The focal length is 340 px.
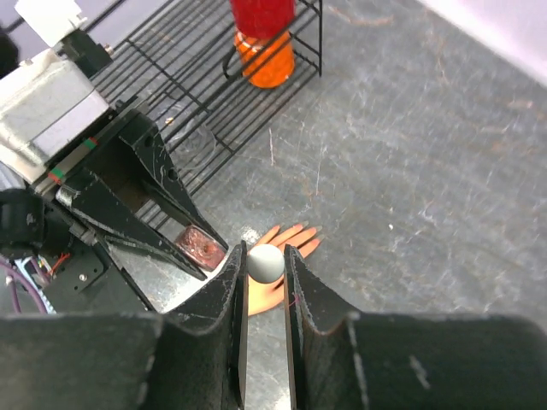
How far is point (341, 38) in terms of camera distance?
1.988 ft

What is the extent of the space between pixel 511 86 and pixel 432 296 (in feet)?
1.22

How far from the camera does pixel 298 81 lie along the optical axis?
0.59 m

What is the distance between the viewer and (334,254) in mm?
505

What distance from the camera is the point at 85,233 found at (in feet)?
0.79

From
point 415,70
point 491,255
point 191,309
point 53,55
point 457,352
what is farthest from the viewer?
point 415,70

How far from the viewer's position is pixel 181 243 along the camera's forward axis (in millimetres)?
240

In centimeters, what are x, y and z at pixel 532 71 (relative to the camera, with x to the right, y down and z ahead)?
(43.0, -22.3, 54.8)

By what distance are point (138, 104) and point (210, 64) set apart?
0.47 m

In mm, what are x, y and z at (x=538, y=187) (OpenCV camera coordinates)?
(400, -28, 498)

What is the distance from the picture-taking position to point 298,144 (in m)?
0.56

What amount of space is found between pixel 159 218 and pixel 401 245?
1.239 feet

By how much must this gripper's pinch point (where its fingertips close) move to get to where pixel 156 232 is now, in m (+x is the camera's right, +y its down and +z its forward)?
(-0.076, -0.002, 0.078)

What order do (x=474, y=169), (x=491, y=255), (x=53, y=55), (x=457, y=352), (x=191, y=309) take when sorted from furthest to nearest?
(x=474, y=169), (x=491, y=255), (x=53, y=55), (x=191, y=309), (x=457, y=352)

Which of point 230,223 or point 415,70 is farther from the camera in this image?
point 415,70

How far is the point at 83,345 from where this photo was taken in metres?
0.03

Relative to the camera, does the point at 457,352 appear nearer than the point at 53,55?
Yes

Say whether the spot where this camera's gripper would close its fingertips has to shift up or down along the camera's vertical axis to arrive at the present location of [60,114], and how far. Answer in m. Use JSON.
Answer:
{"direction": "up", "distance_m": 0.062}

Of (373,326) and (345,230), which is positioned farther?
(345,230)

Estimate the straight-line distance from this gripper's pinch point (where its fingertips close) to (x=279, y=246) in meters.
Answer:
0.35

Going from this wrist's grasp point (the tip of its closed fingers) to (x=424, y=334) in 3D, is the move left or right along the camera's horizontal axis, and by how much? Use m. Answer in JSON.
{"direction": "right", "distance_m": 0.017}

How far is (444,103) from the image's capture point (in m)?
0.55

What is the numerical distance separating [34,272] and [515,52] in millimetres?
887

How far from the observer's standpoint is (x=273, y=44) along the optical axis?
1.557ft

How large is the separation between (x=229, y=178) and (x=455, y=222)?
0.36 metres

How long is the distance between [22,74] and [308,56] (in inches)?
20.98

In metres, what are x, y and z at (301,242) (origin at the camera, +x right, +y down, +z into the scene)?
(0.044, 0.054, 0.502)
